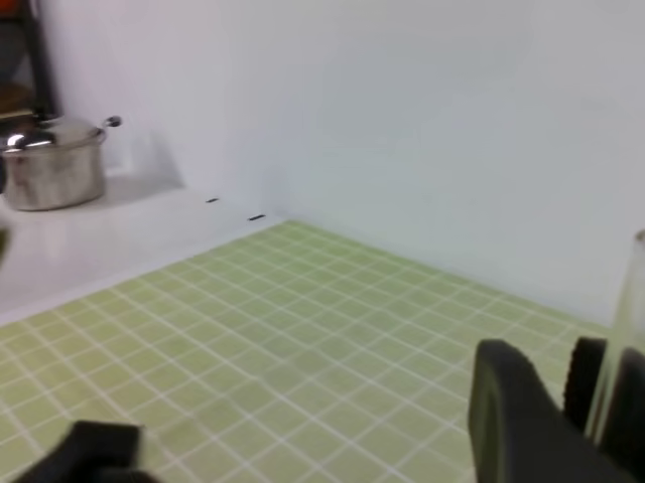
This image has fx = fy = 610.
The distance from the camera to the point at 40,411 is 59.6 cm.
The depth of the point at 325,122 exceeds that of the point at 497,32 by 25.1 cm.
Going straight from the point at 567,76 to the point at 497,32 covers 9.5 cm.
